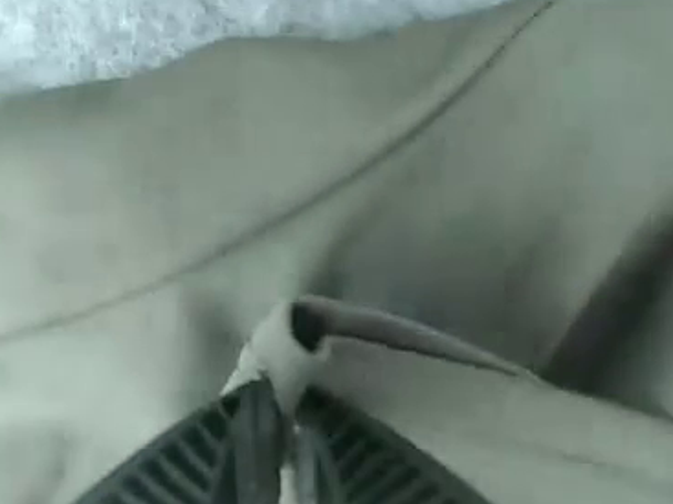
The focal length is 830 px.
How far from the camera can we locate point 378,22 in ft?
0.486

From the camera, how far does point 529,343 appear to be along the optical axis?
0.156 meters

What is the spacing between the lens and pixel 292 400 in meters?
0.137

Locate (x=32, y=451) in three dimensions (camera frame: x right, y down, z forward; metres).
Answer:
(-0.061, 0.040, 0.164)

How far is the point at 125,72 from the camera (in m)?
0.152

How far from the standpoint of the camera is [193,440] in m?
0.119

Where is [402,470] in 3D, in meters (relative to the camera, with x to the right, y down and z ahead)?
(0.009, 0.030, 0.112)

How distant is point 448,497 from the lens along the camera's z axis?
105 mm

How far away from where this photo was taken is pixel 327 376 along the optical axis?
0.455ft

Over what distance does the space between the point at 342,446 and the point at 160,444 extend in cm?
2.6

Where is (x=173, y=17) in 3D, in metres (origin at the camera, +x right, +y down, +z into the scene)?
(-0.029, -0.042, 0.149)

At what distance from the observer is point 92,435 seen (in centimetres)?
16.2

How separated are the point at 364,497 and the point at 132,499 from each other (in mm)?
30

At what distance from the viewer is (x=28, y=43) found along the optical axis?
0.151 meters
